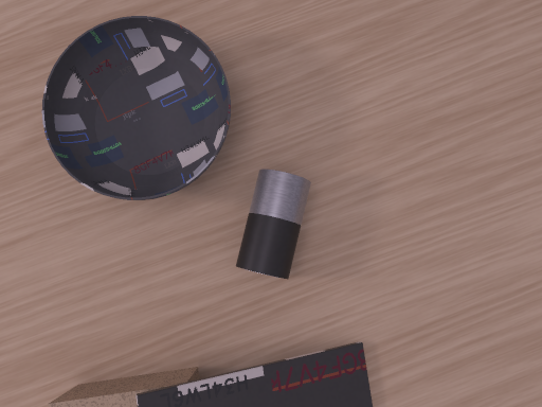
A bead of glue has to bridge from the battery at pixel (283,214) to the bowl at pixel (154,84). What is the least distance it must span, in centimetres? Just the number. 2.7
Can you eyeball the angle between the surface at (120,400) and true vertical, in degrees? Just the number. 89
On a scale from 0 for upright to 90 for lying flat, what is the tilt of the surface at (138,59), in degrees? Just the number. 50
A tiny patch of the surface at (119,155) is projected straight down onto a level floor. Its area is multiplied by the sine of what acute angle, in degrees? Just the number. 90
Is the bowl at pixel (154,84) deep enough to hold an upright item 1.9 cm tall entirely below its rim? yes
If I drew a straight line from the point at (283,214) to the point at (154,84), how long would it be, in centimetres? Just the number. 12.2
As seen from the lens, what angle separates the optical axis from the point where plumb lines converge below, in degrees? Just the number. 6
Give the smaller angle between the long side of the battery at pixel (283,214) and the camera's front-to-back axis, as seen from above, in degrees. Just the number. 16
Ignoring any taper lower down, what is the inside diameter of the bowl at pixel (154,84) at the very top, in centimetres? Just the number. 10.7
